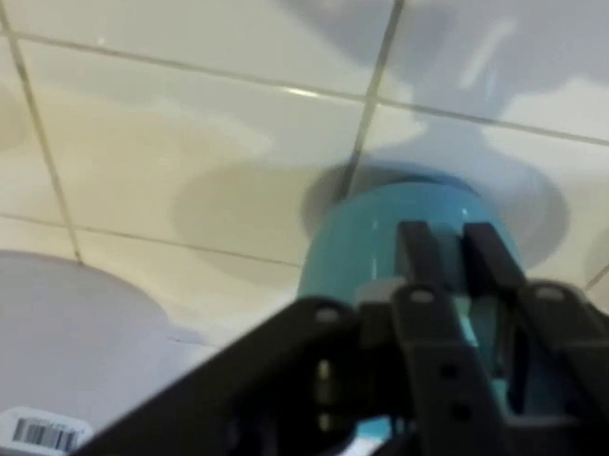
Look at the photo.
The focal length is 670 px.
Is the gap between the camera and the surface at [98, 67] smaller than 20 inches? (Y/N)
Y
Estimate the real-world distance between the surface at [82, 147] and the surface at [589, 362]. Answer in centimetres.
19.9 centimetres
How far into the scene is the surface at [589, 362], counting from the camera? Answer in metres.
0.099 metres
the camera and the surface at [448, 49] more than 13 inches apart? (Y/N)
N
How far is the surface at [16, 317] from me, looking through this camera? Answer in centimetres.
30.4 centimetres
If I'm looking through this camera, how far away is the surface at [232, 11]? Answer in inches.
7.3 inches
